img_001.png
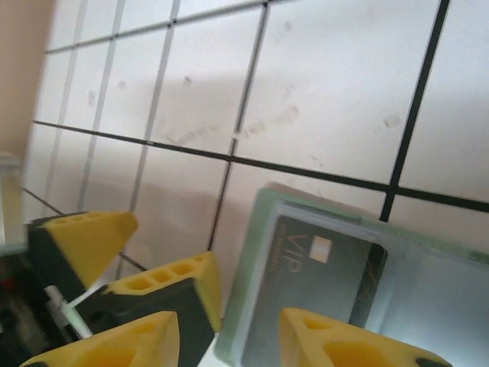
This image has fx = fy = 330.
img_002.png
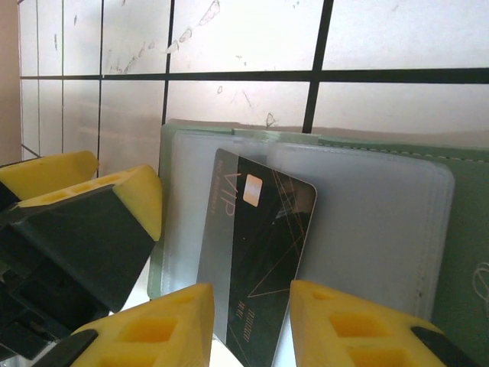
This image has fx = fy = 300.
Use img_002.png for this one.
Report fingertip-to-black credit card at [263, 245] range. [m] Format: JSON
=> {"estimate_m": 0.031}
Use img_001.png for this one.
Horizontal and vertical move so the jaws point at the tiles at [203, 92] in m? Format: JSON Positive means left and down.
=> {"left_m": 0.014, "down_m": -0.038}
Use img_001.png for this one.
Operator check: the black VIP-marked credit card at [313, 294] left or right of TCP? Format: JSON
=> {"estimate": "right"}
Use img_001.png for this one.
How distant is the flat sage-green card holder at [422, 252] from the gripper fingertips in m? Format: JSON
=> {"estimate_m": 0.093}
